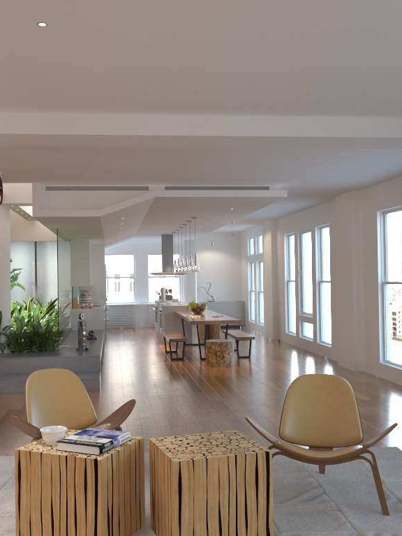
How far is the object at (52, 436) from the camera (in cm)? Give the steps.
Edges: (39, 430), (67, 430)
Physical span: about 16.0 cm
Span in the image = 67 - 39 = 28 px
Focal length: about 620 px
Distance from the camera = focal length * physical span / span in the image = 620 * 16.0 / 28 = 354.3 cm
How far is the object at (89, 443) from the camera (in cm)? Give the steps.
Edges: (57, 446), (130, 436)
Physical span: about 41.5 cm
Span in the image = sqrt((130 - 57)^2 + (446 - 436)^2) = 74 px
Distance from the camera = focal length * physical span / span in the image = 620 * 41.5 / 74 = 347.7 cm
